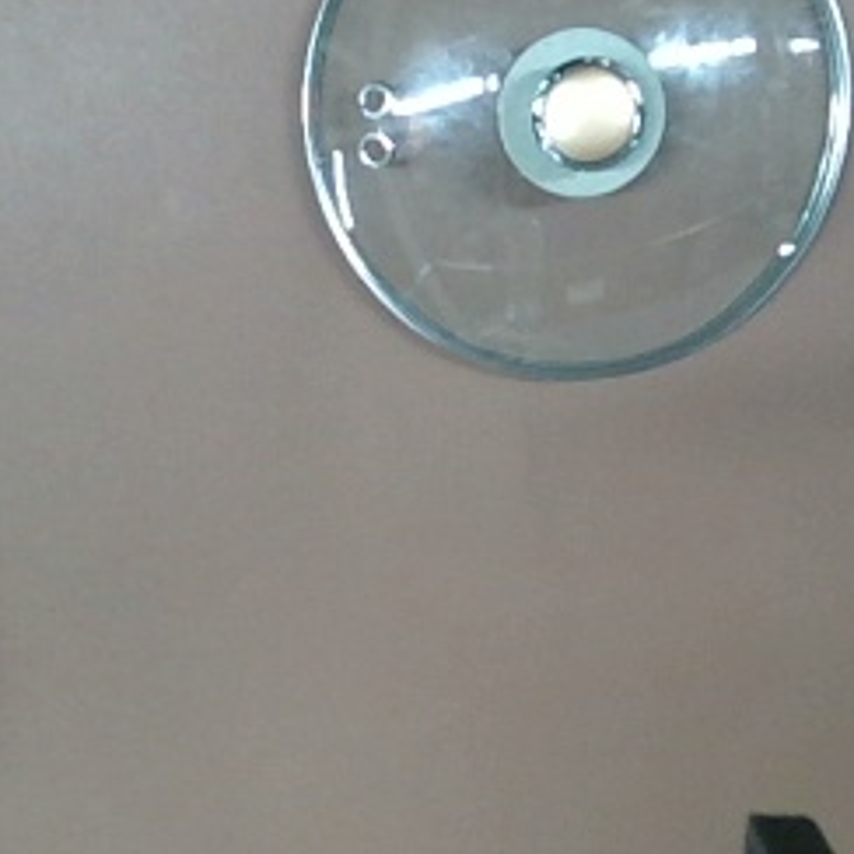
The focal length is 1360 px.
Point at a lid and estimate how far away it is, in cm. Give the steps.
Position in the image: (579, 64)
Endpoints: (306, 101), (848, 101)
Apparent size = 848 - 306 = 542 px
Physical size ≈ 24.2 cm
Depth = focal length · physical size / apparent size = 1360 · 24.2 / 542 = 60.7 cm
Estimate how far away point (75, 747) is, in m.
0.663
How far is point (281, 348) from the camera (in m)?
0.626
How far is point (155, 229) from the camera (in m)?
0.614
